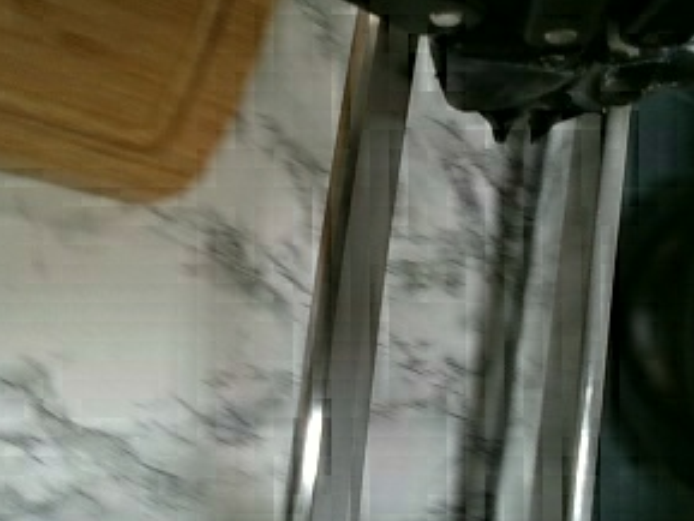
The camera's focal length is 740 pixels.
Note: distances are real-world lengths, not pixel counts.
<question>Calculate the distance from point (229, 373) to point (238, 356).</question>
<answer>0.3 in</answer>
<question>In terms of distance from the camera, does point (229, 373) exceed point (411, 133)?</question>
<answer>No</answer>
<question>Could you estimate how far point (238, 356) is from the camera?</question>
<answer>11.4 in</answer>
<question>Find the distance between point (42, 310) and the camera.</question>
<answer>10.0 in</answer>
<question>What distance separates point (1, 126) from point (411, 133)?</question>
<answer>6.7 in</answer>
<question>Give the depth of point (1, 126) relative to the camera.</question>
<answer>9.1 in</answer>
